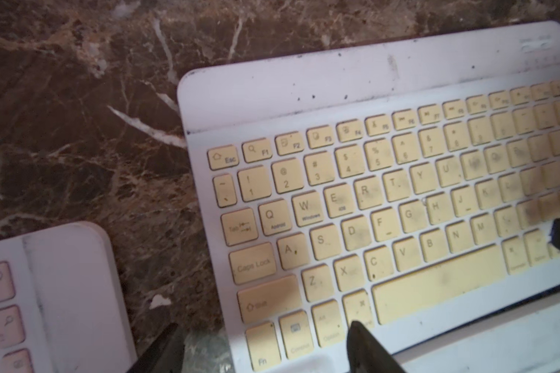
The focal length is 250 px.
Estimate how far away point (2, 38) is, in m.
0.105
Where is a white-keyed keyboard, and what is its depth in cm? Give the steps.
Position in the image: (380, 208)
Edge pixels: (367, 46), (430, 337)
Size in pixels = sqrt((430 - 367)^2 + (337 - 46)^2) = 298 px
Real size ≈ 15.0 cm
Depth = focal length * real size / size in pixels = 250 * 15.0 / 298 = 12.6 cm
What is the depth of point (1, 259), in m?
0.096
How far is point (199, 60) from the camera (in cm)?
11.9
